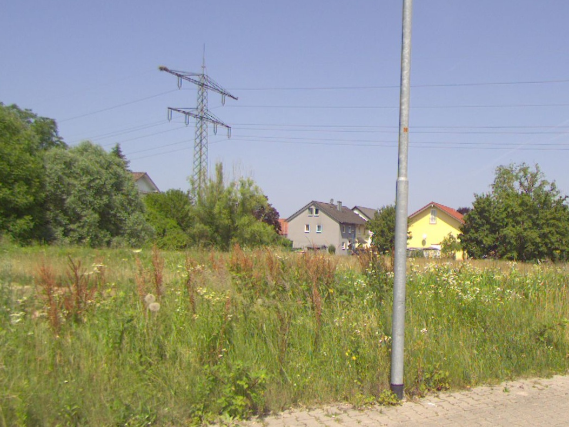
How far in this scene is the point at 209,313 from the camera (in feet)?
17.0

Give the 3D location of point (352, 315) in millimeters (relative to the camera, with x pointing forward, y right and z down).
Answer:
(5584, 733, 1050)

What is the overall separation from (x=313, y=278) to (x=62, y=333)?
2841 millimetres

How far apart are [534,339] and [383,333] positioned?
1845mm

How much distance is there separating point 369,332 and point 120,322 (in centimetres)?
254

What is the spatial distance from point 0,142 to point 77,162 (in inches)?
259

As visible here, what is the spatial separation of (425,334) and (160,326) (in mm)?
2844

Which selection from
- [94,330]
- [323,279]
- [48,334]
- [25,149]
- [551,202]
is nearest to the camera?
[48,334]

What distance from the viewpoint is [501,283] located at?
24.8 ft

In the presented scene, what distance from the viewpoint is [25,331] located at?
499 cm

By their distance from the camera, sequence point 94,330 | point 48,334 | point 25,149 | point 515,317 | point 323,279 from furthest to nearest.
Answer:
point 25,149, point 323,279, point 515,317, point 94,330, point 48,334

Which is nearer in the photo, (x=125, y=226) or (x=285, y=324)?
(x=285, y=324)

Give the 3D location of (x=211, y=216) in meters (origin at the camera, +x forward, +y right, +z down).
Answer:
(61.88, -7.99, 0.40)

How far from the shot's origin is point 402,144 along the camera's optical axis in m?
4.83

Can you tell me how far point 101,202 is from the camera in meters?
42.6

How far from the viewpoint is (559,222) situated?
57922 millimetres

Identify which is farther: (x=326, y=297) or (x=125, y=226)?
(x=125, y=226)

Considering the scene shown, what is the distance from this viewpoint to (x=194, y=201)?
64.4 meters

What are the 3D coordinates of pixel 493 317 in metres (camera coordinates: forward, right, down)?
(6.28, 2.59, 1.24)

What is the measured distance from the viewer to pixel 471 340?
6.07 m

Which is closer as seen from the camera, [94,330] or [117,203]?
[94,330]

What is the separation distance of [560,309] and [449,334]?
2.02 m

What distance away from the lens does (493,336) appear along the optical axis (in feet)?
19.5
